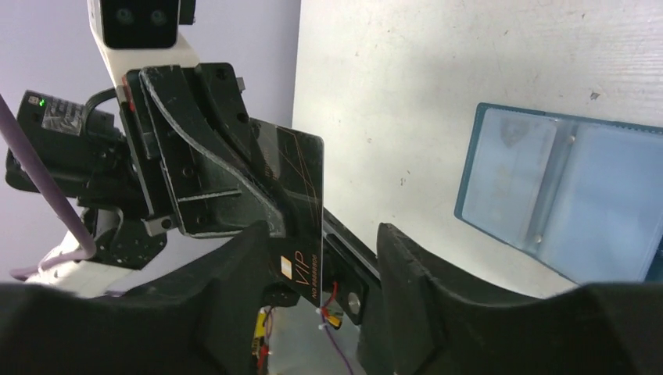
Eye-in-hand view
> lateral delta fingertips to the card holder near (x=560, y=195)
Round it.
I'd say 6 inches right.
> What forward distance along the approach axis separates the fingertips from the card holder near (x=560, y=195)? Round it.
Close to 2 inches.
